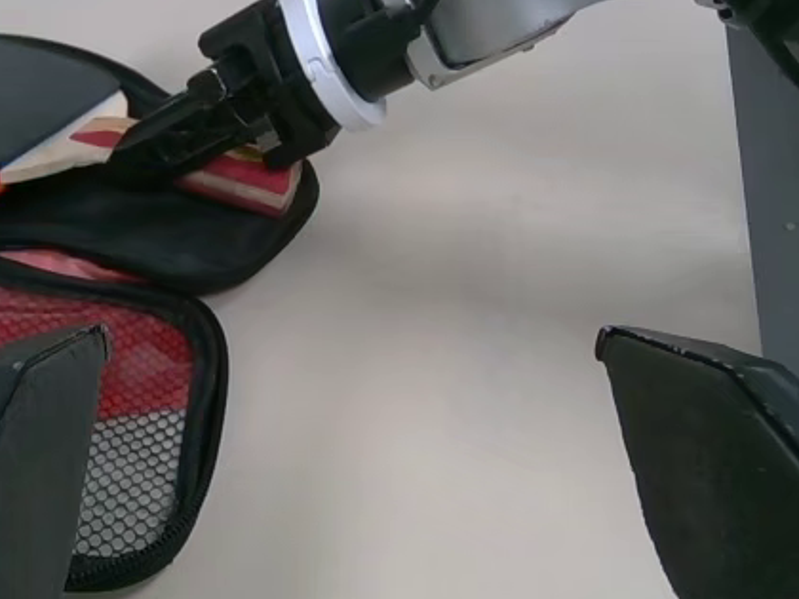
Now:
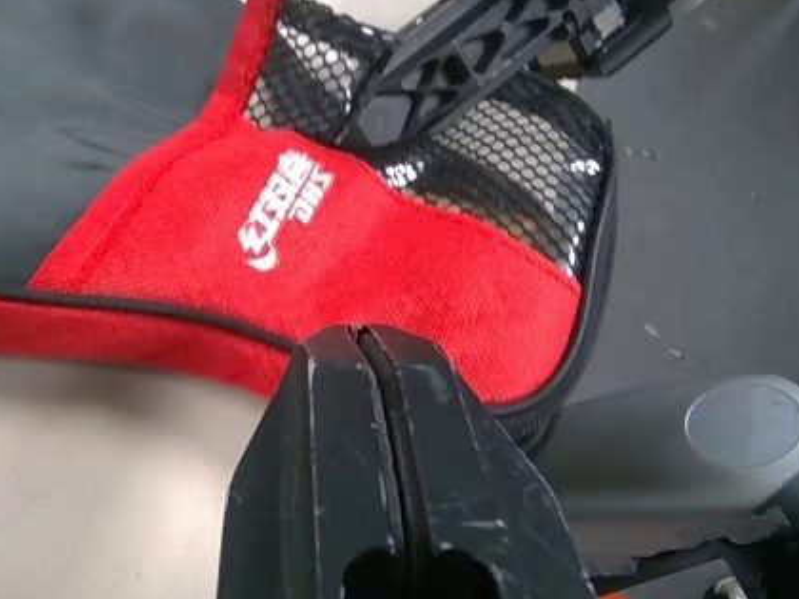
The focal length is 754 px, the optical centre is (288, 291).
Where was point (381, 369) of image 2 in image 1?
on the gripper
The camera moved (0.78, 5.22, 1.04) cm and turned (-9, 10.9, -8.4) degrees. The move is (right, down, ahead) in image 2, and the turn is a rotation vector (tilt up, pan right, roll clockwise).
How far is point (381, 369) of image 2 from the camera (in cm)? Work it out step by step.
Same point in image 1: it moves with the camera, so can't triangulate
Depth by eye ≈ 7.9 cm
